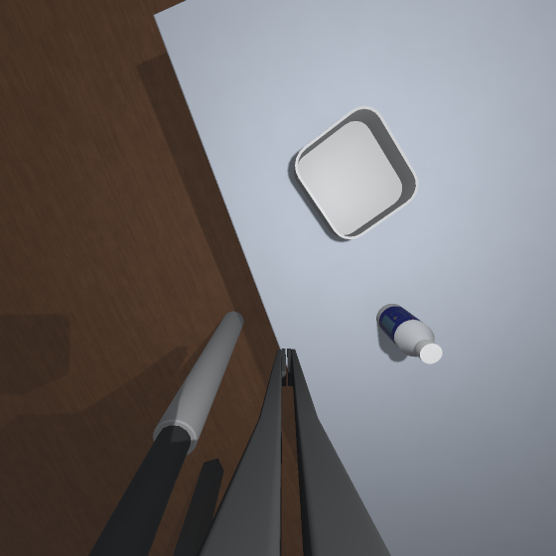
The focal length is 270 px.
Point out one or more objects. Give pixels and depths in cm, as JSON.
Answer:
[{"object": "bin", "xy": [355, 174], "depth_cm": 45.2}, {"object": "bottle", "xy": [408, 333], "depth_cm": 39.9}]

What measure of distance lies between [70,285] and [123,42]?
967 millimetres

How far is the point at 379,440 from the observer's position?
0.561 m

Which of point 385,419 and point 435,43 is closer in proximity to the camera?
point 435,43

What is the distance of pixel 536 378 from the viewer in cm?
52.5

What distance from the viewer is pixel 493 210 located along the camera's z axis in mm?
462

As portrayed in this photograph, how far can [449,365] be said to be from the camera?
0.523 meters

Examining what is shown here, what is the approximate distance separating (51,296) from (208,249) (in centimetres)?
73.5

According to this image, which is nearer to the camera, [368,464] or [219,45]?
[219,45]

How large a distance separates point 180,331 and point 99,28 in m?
1.174

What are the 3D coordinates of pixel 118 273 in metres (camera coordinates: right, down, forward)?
(-0.681, -0.019, 1.160)

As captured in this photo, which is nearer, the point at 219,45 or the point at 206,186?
the point at 219,45

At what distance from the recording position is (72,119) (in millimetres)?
1037

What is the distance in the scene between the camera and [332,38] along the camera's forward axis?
0.415 m

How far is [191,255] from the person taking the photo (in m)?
1.137

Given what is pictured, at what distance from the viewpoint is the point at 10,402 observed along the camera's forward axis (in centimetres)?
130.4

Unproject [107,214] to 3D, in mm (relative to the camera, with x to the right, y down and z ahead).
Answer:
(-696, -258, 1109)

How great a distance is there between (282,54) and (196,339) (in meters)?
1.075
